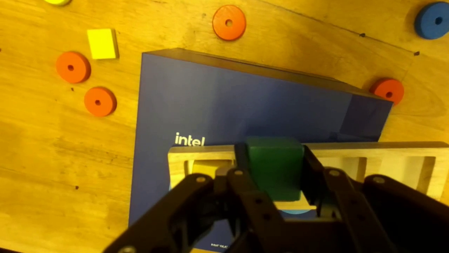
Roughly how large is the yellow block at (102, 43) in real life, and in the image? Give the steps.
Actual span ≈ 3.2 cm
Edge pixels: (101, 29), (104, 58)
Apparent span = √((104 - 101)² + (58 - 29)²) = 29 px
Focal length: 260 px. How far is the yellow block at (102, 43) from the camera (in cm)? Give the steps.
Distance = focal length × actual span / apparent span = 260 × 3.2 / 29 = 28.7 cm
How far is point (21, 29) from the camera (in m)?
0.301
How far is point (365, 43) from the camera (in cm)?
29.4
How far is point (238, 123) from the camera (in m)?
0.203
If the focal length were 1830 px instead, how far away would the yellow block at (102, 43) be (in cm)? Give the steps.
Distance = focal length × actual span / apparent span = 1830 × 3.2 / 29 = 201.9 cm
